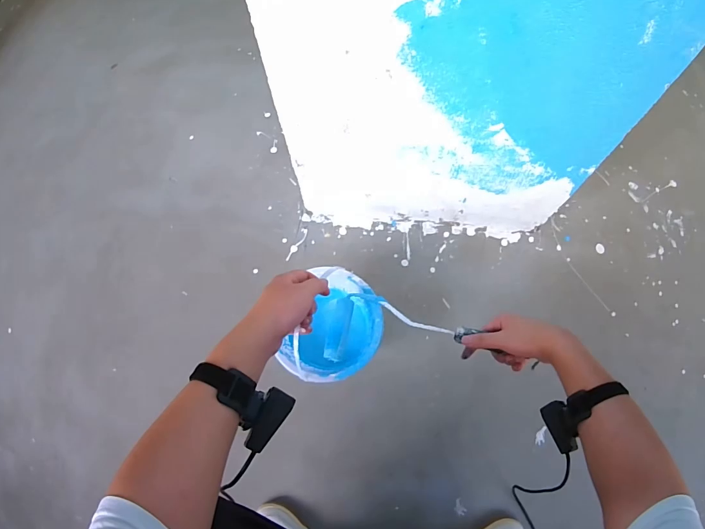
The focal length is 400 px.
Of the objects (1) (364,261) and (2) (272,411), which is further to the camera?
(1) (364,261)

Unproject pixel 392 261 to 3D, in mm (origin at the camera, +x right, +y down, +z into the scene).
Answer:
(78, -7, 768)

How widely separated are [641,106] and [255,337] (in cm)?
53.2

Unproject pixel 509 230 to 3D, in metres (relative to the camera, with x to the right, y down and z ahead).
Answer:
(0.312, -0.071, 0.754)

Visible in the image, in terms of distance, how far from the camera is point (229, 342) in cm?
36.8

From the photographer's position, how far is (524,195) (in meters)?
0.646

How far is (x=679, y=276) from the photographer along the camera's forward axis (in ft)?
2.394

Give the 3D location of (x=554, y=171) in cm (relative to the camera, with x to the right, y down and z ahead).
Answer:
(31.1, -15.1, 55.4)

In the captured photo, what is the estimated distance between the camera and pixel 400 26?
34.9cm

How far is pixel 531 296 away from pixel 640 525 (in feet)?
1.801

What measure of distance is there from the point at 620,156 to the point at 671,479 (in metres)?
0.877

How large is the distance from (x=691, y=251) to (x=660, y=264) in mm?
142

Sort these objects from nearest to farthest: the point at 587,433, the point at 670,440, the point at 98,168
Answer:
the point at 587,433
the point at 670,440
the point at 98,168

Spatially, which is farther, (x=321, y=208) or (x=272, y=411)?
(x=321, y=208)

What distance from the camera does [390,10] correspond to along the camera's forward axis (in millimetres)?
334

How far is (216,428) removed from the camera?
0.309 meters

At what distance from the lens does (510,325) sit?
1.650 feet

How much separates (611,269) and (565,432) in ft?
1.638

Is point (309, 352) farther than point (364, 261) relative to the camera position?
No

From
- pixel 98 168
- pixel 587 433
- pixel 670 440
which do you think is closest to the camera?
pixel 587 433

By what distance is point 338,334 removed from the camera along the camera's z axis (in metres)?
0.585

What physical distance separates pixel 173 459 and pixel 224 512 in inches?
7.26

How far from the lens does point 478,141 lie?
520 millimetres
